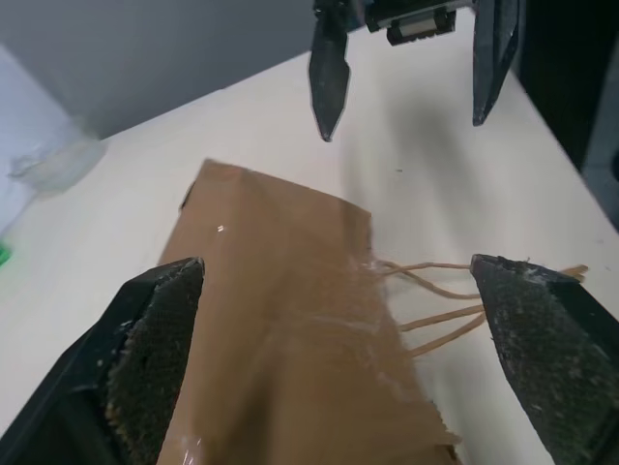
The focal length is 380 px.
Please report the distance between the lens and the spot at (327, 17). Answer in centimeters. 19.0
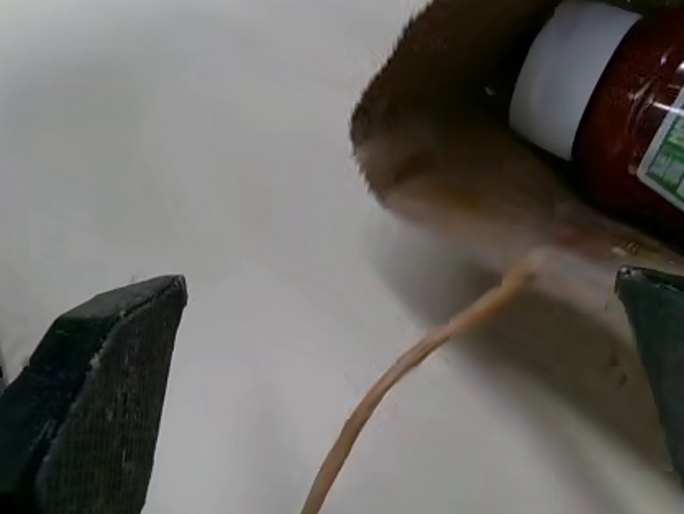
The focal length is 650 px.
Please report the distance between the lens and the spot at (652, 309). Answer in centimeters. 9.3
